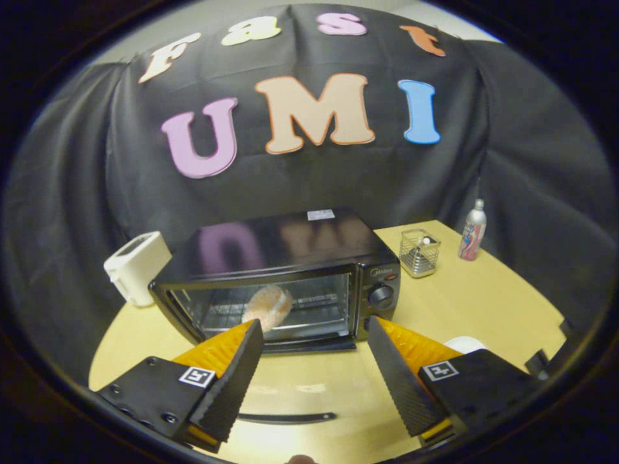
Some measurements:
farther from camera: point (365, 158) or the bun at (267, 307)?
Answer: point (365, 158)
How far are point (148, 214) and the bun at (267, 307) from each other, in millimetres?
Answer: 757 millimetres
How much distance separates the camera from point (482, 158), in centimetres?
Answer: 65.4 centimetres
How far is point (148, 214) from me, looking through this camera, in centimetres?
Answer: 67.9 centimetres
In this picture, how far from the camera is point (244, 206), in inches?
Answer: 27.7 inches
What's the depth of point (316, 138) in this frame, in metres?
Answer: 0.598 metres
